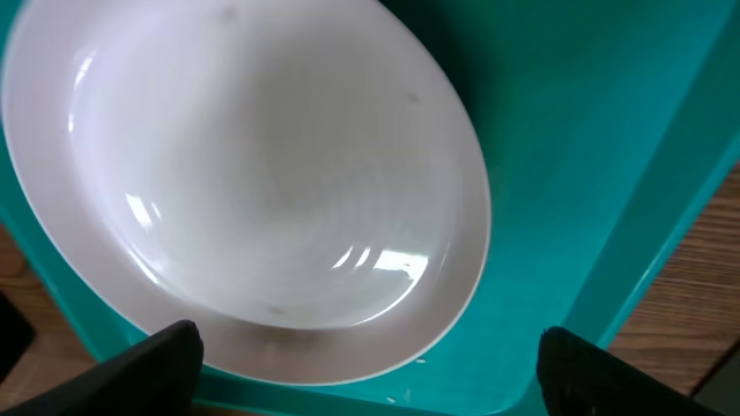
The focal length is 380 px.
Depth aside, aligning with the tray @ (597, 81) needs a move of eight centimetres to the right and six centimetres up.
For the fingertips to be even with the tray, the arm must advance six centimetres.
